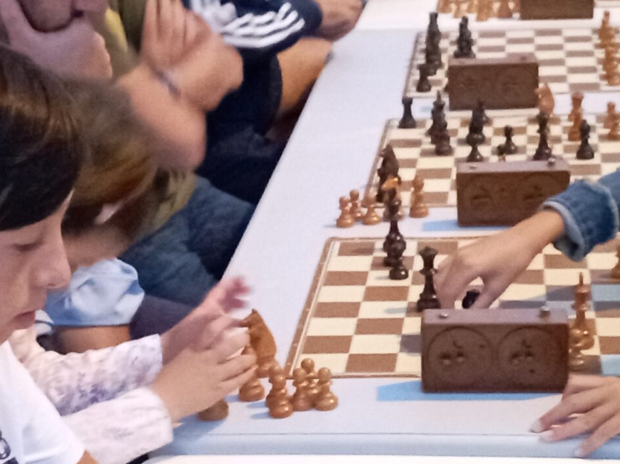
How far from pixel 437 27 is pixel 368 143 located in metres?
0.82

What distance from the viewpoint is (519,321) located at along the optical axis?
2052 mm

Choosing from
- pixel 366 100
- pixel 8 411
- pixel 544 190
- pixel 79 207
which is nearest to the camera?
pixel 8 411

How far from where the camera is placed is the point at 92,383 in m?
2.29

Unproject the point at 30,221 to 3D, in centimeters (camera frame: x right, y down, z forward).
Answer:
(-29, -1, 151)

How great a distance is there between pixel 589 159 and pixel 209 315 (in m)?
1.07

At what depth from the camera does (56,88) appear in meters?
1.56

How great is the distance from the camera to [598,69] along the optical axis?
3.52m

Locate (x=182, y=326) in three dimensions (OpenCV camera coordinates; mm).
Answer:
(-196, 147, 2228)

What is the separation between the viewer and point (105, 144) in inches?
84.7

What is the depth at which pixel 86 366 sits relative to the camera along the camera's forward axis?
2.29 meters

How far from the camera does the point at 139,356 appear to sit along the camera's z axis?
2279 mm

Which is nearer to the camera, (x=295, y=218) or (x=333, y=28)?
(x=295, y=218)

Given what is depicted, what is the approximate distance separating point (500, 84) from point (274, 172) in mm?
631

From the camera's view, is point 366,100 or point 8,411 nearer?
point 8,411

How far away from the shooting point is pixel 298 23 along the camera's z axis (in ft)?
12.5

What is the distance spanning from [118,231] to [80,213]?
0.16 metres

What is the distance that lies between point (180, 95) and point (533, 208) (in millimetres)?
973

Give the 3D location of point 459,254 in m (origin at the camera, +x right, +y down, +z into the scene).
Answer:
(0.25, 0.04, 2.32)

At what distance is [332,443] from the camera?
1994 mm

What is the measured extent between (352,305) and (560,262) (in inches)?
15.6

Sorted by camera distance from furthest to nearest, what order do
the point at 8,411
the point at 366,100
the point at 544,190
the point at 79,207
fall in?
the point at 366,100
the point at 544,190
the point at 79,207
the point at 8,411

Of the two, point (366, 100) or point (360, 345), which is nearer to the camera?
point (360, 345)
